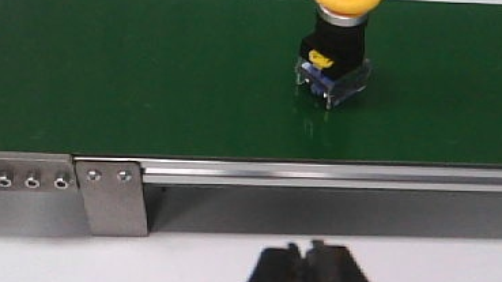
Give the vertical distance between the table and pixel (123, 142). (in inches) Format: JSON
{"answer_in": 2.7}
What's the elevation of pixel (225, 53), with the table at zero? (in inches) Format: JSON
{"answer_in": 2.7}
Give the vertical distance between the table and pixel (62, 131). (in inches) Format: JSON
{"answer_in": 2.7}
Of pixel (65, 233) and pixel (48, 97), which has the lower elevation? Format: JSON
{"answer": "pixel (65, 233)"}
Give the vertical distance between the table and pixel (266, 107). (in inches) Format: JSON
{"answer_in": 2.7}
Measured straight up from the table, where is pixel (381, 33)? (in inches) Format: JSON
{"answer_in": 2.7}
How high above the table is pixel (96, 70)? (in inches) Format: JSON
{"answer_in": 2.7}
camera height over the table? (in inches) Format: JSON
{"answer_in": 13.7}
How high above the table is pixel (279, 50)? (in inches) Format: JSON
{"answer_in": 2.7}
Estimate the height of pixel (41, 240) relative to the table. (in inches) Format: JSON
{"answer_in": 0.0}
